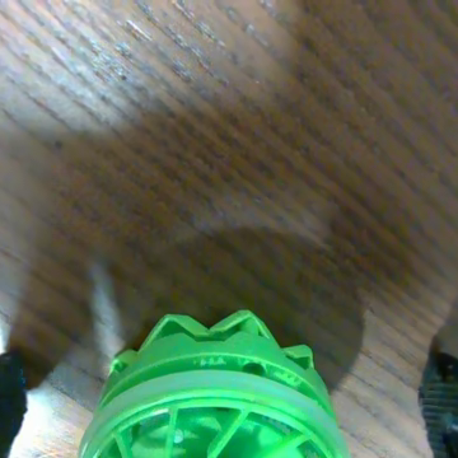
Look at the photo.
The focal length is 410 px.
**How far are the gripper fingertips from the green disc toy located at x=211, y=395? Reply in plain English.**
From the fingertips, the distance to the green disc toy located at x=211, y=395 comes to 2.9 cm.

